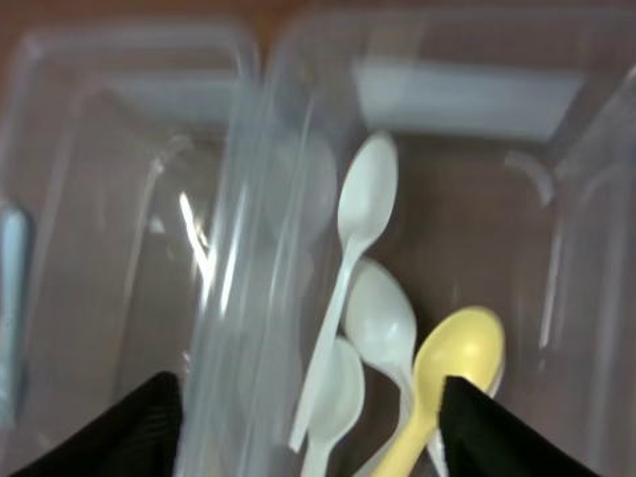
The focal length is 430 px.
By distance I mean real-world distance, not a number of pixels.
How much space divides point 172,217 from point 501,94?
0.663 ft

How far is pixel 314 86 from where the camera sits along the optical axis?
19.6 centimetres

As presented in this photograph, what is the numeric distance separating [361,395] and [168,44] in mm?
259

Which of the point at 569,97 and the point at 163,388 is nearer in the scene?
the point at 163,388

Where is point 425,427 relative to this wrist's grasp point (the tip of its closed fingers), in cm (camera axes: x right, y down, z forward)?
(5.0, 4.9, 9.6)

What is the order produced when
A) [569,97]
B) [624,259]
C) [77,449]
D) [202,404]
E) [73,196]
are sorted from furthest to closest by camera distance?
[73,196] > [202,404] > [624,259] > [569,97] > [77,449]

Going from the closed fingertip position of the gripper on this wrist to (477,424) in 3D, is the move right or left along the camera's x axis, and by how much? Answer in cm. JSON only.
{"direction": "right", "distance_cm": 3.0}

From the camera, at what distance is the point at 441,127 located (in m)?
0.226

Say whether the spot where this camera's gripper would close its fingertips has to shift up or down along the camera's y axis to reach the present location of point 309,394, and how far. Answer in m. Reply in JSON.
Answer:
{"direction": "down", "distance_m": 0.047}

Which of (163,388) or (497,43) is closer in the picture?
(163,388)

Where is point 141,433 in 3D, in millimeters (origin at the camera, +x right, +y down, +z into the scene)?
(-30, 33, 73)

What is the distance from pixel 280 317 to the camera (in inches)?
9.72

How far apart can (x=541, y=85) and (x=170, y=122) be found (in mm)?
212

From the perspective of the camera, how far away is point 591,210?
0.688 feet

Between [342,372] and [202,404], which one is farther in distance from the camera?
[202,404]

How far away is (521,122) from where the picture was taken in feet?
0.683

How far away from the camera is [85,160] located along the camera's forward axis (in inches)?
12.04

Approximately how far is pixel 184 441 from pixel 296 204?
156mm

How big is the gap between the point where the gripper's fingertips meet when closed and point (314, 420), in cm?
14.3

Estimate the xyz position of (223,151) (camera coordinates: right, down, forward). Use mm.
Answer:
(-60, -55, 272)

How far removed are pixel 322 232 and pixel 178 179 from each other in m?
0.106

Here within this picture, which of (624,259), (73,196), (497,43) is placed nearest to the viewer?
(624,259)

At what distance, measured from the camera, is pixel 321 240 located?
9.65 inches

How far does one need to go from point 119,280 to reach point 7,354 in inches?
4.09

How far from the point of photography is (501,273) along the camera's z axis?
21.7 centimetres

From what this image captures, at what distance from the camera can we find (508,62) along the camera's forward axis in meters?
0.230

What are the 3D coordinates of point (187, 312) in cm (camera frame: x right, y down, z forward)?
(-8.1, 4.6, 26.5)
